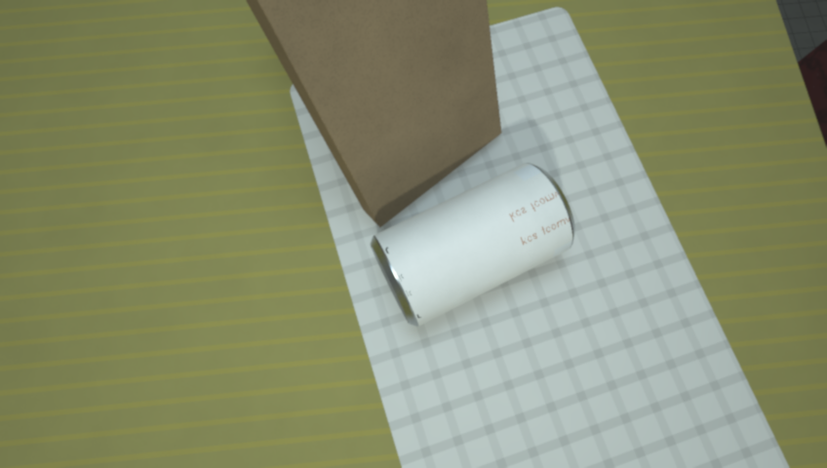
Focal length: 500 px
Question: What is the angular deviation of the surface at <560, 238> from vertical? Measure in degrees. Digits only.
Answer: 37

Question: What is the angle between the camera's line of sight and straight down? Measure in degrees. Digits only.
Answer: 15

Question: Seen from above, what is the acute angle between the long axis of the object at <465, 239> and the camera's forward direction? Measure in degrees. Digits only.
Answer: 63

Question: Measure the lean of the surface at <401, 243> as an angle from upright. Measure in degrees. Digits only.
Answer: 64

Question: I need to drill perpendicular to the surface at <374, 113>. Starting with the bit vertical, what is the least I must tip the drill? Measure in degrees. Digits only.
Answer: 69

